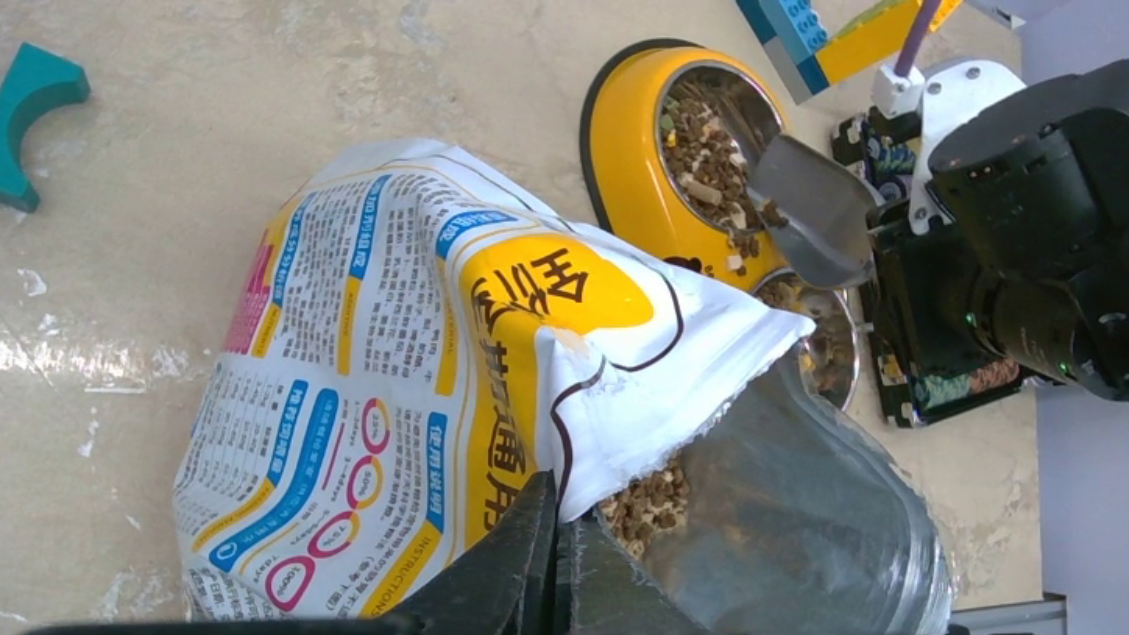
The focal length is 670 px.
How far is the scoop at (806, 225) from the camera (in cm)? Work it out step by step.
Real span ~ 7.7 cm
Endpoints: (784, 256), (847, 170)
Span in the image = sqrt((847 - 784)**2 + (256 - 170)**2) = 107 px
Depth = focal length * real span / span in the image = 670 * 7.7 / 107 = 48.2 cm
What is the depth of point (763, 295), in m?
0.540
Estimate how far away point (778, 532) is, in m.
0.297
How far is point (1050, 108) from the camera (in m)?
0.227
